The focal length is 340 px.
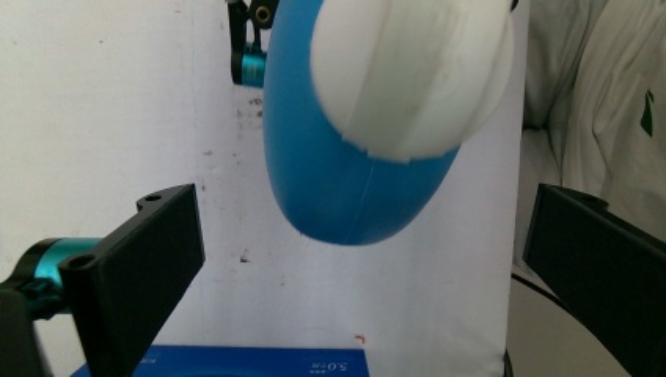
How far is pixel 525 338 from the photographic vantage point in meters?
1.065

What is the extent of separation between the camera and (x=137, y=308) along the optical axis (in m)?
0.068

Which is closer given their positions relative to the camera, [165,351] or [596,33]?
[165,351]

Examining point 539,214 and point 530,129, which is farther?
point 530,129

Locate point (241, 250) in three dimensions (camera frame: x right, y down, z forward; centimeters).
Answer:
(-8.6, 5.8, 31.7)

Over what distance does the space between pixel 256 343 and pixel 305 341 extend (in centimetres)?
4.7

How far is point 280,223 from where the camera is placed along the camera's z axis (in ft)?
1.038

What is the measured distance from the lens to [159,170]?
30.7 centimetres

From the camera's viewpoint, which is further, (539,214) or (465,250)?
(465,250)

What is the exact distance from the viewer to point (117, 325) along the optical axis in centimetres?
6.2

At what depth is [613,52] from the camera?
1.295ft

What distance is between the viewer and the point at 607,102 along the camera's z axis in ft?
1.280

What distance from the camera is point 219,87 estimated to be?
30.2 centimetres

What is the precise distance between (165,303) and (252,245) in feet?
0.799

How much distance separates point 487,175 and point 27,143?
418 millimetres

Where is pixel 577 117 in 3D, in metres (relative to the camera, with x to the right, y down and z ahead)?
(0.301, -0.088, 0.417)

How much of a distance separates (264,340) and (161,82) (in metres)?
0.256
